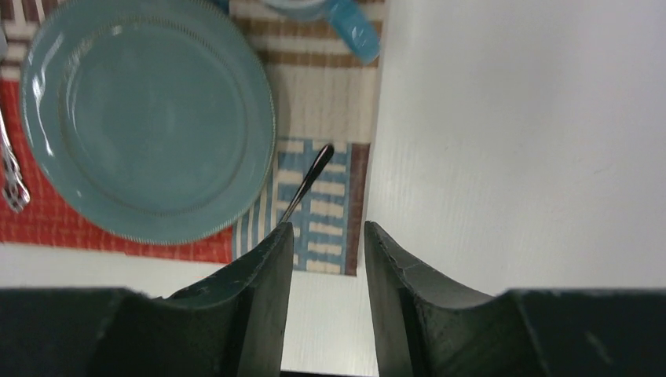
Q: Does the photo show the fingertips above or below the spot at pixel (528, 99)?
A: Below.
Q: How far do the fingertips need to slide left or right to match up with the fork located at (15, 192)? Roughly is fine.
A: Left by 30 centimeters.
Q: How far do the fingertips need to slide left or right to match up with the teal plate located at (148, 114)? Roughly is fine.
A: Left by 16 centimeters.
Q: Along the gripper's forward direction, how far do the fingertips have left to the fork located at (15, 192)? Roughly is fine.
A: About 12 centimeters.
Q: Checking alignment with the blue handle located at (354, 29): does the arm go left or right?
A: Right.
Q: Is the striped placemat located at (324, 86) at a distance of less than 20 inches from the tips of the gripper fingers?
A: Yes.
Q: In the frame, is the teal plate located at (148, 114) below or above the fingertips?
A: Above.
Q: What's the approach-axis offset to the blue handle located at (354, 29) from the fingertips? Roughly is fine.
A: About 12 centimeters.
